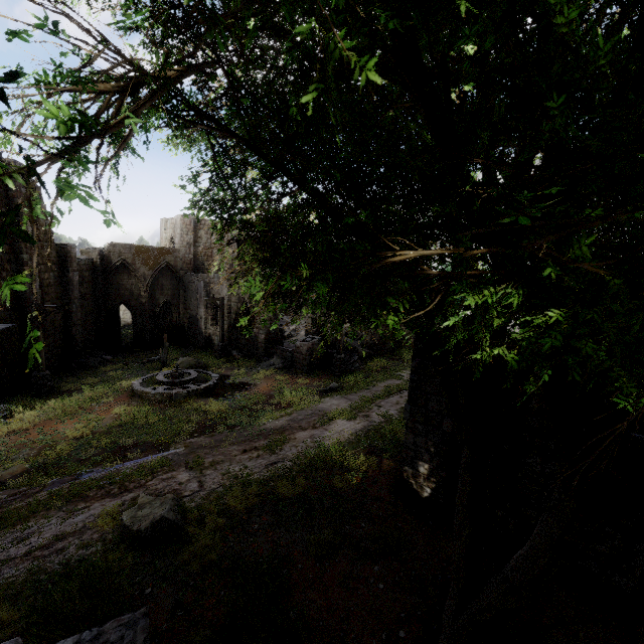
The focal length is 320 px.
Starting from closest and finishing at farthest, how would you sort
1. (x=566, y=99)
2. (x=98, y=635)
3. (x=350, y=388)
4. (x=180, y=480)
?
(x=566, y=99), (x=98, y=635), (x=180, y=480), (x=350, y=388)

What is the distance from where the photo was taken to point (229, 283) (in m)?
26.9

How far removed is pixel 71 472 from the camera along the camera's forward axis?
382 inches

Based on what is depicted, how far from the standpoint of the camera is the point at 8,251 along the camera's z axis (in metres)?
17.4

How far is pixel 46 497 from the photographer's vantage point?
8.61m

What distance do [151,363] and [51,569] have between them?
1871 centimetres

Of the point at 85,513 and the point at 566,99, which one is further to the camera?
the point at 85,513

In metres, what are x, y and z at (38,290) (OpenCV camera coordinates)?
(-17.03, -1.91, 19.36)

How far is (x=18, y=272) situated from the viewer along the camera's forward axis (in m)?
18.0

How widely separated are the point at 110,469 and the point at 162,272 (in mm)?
26246

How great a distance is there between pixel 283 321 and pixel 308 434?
77.6 feet

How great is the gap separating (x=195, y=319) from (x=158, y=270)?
6.01 metres

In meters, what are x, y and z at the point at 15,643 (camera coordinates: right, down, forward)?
(-3.49, 3.66, 3.66)

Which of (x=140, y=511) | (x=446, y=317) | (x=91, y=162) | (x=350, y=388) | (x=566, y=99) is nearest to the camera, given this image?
(x=91, y=162)

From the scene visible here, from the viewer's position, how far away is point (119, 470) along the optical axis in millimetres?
9930

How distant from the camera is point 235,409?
14766mm

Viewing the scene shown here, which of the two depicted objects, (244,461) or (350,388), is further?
(350,388)

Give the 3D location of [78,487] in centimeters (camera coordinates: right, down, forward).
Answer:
(-682, 465, 904)

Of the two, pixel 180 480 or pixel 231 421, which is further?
pixel 231 421

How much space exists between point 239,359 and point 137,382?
23.2 feet

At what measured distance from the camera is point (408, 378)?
19469 millimetres

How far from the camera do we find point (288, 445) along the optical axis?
11.6 m

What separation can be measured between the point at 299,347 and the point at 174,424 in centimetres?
921
